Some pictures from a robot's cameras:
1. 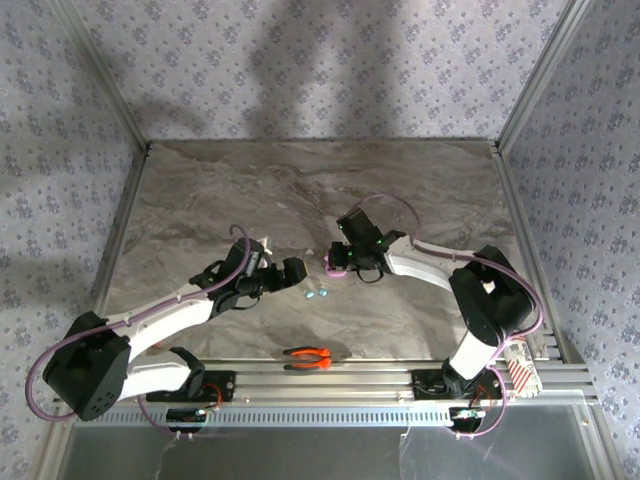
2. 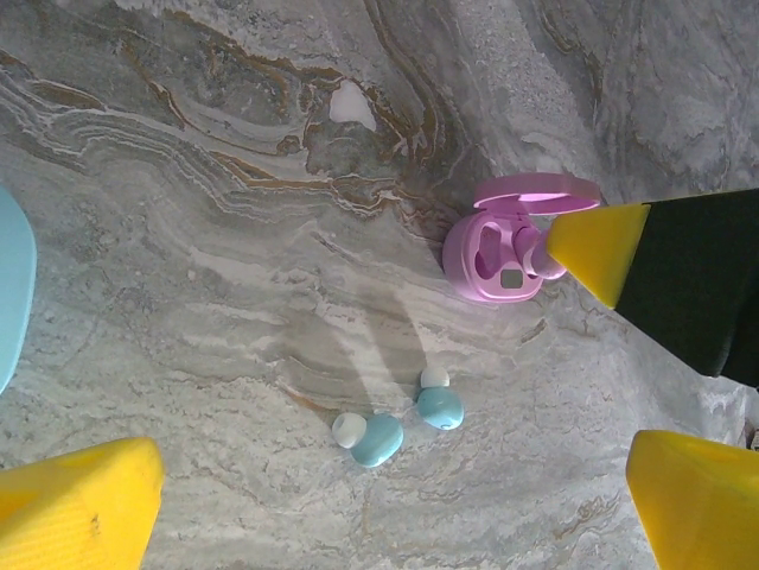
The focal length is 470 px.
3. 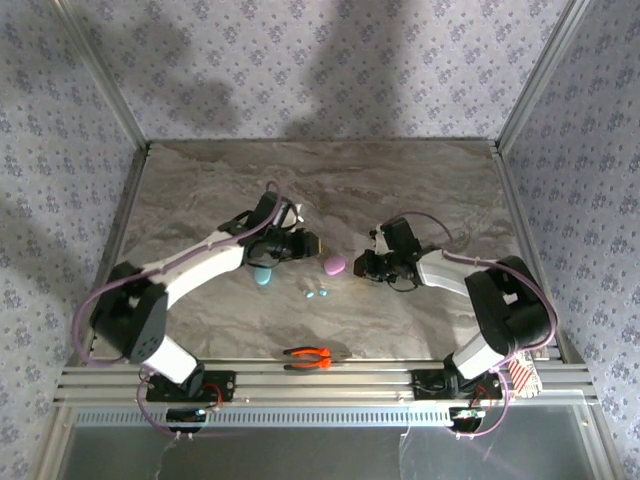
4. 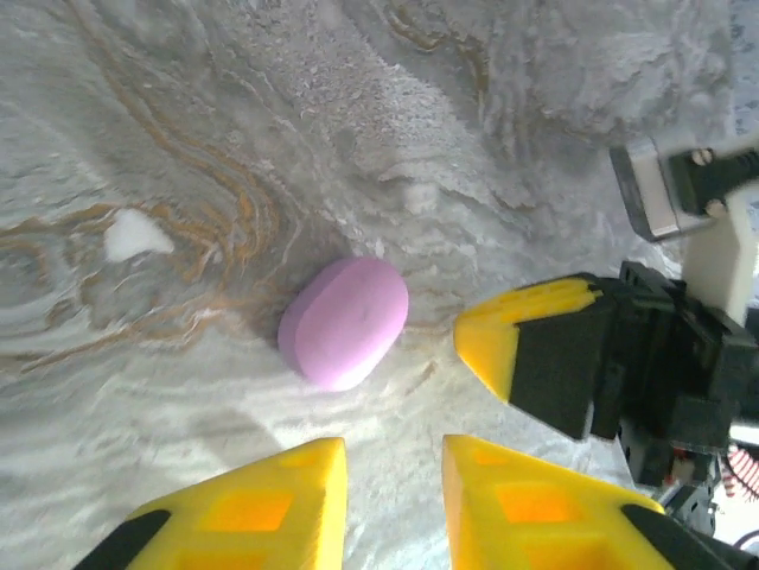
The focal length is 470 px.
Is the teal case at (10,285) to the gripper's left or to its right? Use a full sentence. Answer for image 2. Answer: Horizontally, the teal case at (10,285) is offset from the gripper to the left.
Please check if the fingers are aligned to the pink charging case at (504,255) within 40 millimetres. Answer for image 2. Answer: no
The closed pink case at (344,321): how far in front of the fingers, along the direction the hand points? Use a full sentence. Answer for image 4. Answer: The approach depth from the fingertips to the closed pink case at (344,321) is about 90 millimetres.
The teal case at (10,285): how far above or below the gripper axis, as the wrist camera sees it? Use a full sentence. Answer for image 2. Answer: Relative to where the jaws point in the wrist view, the teal case at (10,285) is 30 millimetres up.
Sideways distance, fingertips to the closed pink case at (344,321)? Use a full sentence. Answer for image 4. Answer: In the left-right direction, the closed pink case at (344,321) is displaced from the claw by 18 millimetres left.
